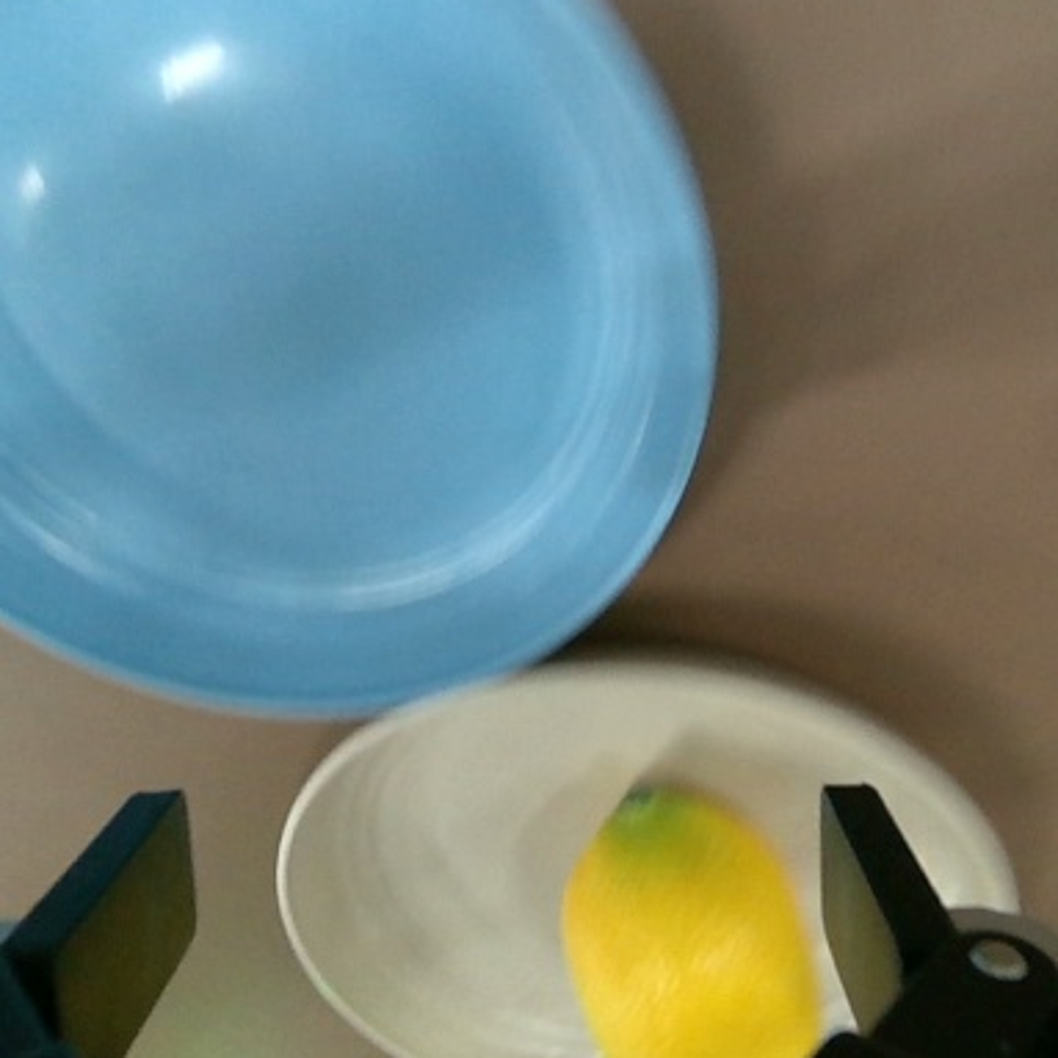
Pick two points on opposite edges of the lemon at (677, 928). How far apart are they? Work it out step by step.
True size ≈ 6.5 cm
Endpoints: (562, 928), (805, 928)
Size in the image = 805 − 562 = 243 px
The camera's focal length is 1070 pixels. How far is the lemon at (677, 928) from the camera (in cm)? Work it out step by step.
Depth = focal length × true size / size in the image = 1070 × 6.5 / 243 = 28.6 cm
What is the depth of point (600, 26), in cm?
20.0
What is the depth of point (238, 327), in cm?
23.3
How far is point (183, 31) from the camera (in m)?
0.203
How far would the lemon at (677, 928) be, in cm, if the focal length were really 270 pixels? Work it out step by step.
Depth = focal length × true size / size in the image = 270 × 6.5 / 243 = 7.2 cm
